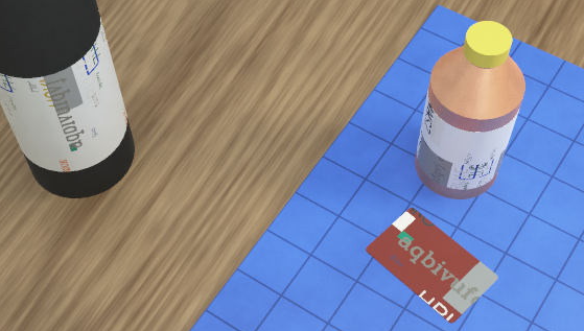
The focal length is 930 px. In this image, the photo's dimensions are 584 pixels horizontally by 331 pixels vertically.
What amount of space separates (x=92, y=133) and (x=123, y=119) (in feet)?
0.14

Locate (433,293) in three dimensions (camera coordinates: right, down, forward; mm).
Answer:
(104, 95, 687)

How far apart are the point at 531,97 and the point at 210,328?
332mm

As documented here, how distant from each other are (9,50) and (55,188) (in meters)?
0.17

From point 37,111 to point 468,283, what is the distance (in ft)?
1.10

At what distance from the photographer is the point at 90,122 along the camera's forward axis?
669mm

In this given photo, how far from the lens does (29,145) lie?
0.69 meters

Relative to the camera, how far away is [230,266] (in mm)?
704

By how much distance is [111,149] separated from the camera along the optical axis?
71.1 centimetres

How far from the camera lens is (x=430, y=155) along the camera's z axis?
2.309 ft

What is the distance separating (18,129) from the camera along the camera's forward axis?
0.67 m

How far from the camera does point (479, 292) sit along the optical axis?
27.06 inches

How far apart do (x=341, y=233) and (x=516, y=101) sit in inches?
6.52

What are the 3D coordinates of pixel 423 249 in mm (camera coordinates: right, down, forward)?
(99, 63, 707)

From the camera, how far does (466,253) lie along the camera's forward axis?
2.314 feet

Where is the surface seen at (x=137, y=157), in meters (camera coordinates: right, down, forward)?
(-0.128, -0.007, 0.760)

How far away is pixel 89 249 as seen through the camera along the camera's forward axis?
2.341 ft
